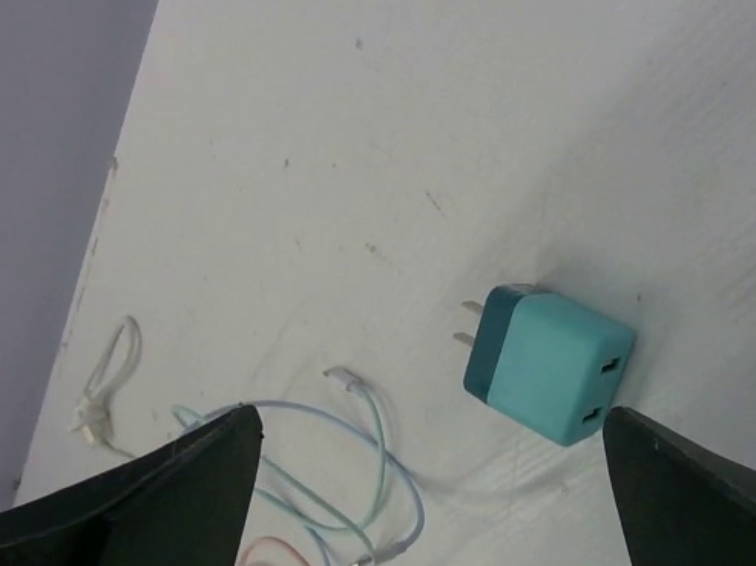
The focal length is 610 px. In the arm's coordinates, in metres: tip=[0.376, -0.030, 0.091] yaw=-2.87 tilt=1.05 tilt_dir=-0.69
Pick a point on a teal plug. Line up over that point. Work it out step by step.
Teal plug: pixel (549, 356)
Going straight down, the gripper lands at: (557, 396)
Gap right in the image: about -0.003 m
Gap up in the image: about 0.013 m
Image right, in the arm's axes = (cos(yaw), sin(yaw)) = (cos(-2.87), sin(-2.87)) = (-0.963, -0.268)
Image up, in the arm's axes = (-sin(yaw), cos(yaw)) = (0.268, -0.963)
Move = gap right * image right + gap up * image up = -0.003 * (-0.963, -0.268) + 0.013 * (0.268, -0.963) = (0.006, -0.012) m
Target = tip + move = (0.376, -0.030) + (0.006, -0.012) = (0.382, -0.042) m
Length of the move = sqrt(0.006^2 + (-0.012)^2) = 0.013 m
Lined up before moving (within 0.02 m)? 0.013 < 0.02, so yes
